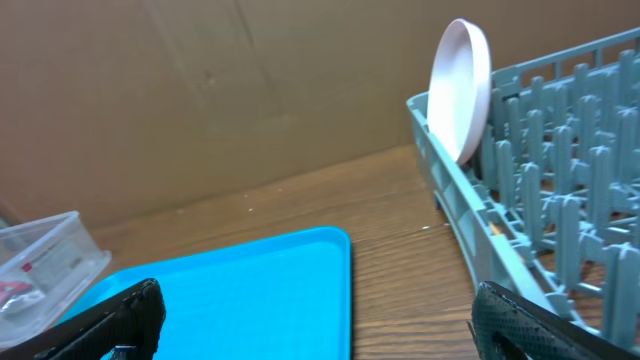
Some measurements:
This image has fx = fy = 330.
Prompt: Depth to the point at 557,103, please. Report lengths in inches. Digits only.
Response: 16.0

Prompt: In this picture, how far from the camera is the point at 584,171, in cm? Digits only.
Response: 33.3

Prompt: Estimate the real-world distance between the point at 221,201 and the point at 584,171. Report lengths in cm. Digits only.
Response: 58.4

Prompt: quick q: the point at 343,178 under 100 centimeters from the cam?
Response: Yes.

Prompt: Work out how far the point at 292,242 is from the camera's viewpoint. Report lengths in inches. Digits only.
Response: 17.2

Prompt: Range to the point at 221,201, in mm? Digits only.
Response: 669

